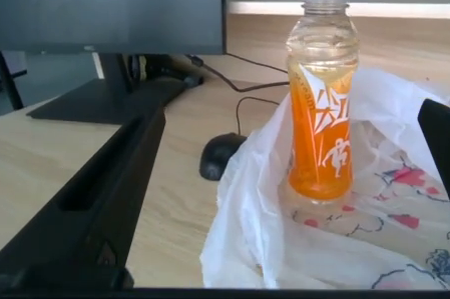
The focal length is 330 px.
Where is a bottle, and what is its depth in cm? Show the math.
Pixel: (322, 44)
Edge pixels: (290, 81), (350, 81)
Size in pixels = 350 - 290 = 60 px
Physical size ~ 5.4 cm
Distance from the camera = focal length * physical size / size in pixels = 330 * 5.4 / 60 = 29.7 cm
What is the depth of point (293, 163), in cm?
35.3
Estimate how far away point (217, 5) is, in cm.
53.1
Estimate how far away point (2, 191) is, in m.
0.424
